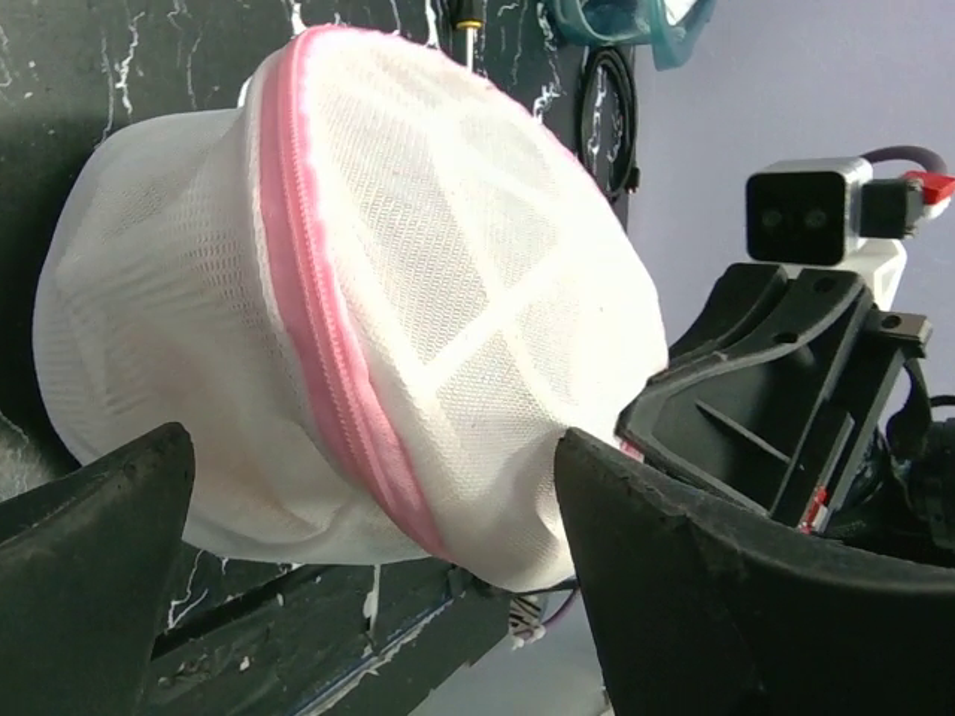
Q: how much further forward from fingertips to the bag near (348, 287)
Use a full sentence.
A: Depth-wise, along the approach, the bag near (348, 287) lies in front of the fingers by 0.6 cm.
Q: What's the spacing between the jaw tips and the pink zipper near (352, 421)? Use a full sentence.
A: The gap from the gripper tips to the pink zipper near (352, 421) is around 2.9 cm.
